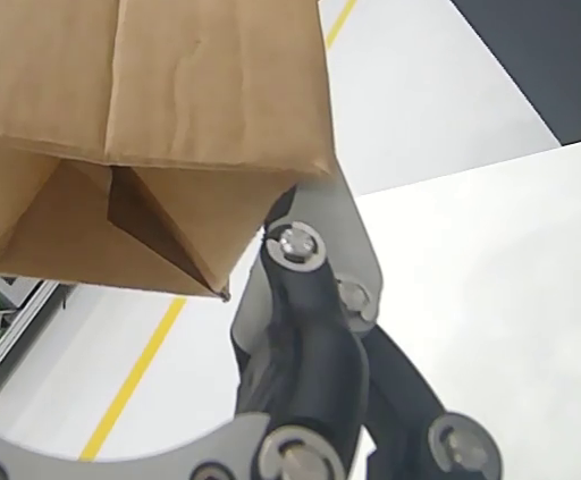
(1) Guess how far the point at (320, 292) is from the lens. Give it in centimeters.
Solution: 9.8
(2) What's the distance from my viewpoint to the point at (566, 264) in centimeters?
Solution: 47.4
(3) Give the pixel coordinates of a carton.
Solution: (124, 35)
